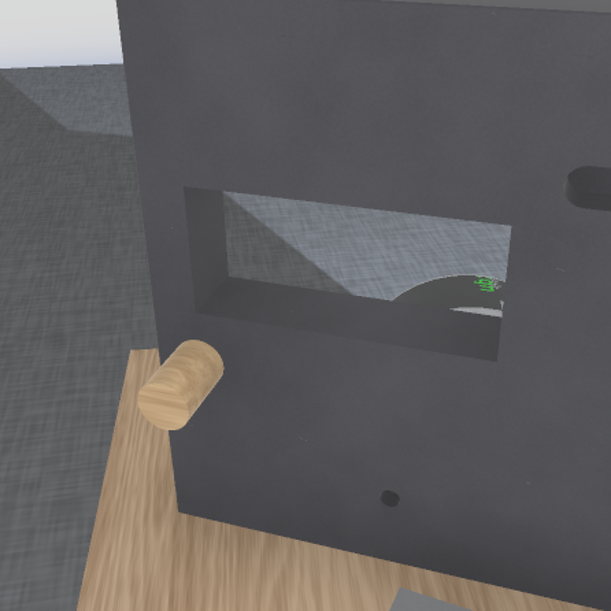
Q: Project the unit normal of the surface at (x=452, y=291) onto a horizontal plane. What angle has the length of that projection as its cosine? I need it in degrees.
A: 79
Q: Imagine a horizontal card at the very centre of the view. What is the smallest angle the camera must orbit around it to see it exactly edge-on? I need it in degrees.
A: 30
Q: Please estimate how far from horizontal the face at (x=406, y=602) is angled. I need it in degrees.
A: 0
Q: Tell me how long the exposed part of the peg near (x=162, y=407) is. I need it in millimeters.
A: 27
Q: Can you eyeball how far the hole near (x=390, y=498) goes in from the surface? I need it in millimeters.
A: 7
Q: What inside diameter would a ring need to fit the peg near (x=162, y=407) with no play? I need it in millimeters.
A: 18
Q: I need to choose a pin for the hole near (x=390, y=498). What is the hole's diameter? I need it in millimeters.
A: 7
